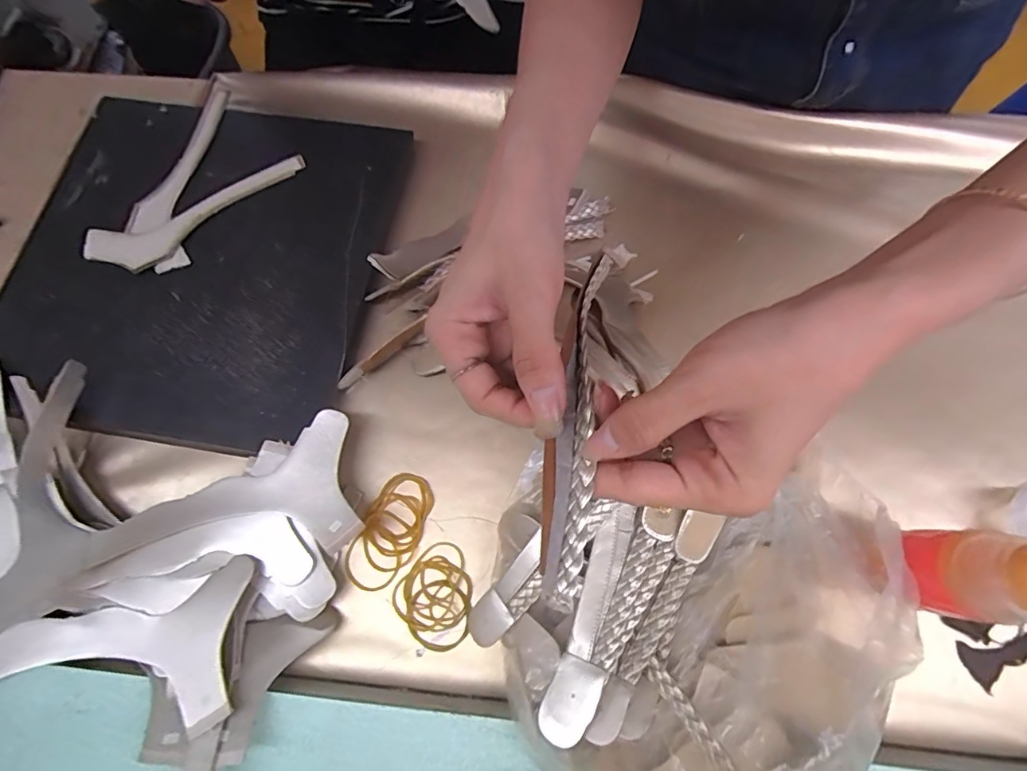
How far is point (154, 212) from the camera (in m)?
0.431
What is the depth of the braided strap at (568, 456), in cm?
22.9
